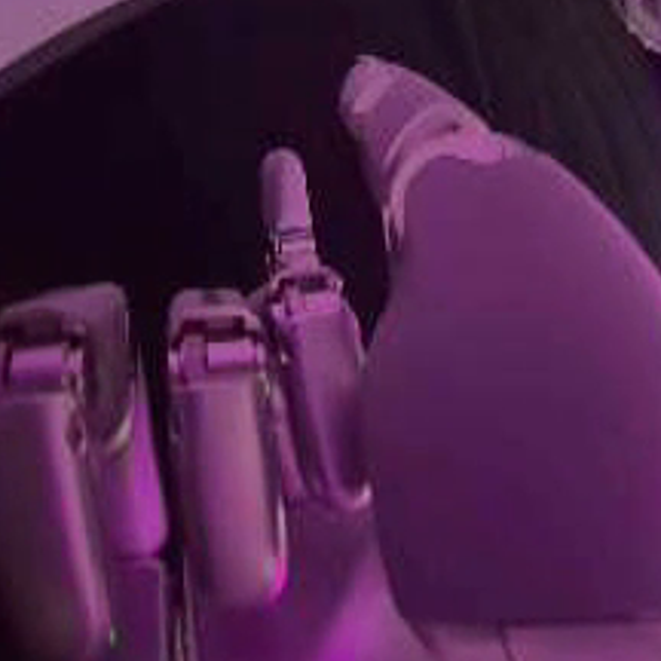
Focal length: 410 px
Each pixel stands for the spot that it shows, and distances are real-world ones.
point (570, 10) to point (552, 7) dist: 18.8 centimeters
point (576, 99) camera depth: 114.2 centimeters
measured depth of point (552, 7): 115.9 centimeters
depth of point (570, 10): 124.4 centimeters
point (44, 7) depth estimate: 15.1 centimeters
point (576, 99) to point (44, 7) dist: 148.5 centimeters
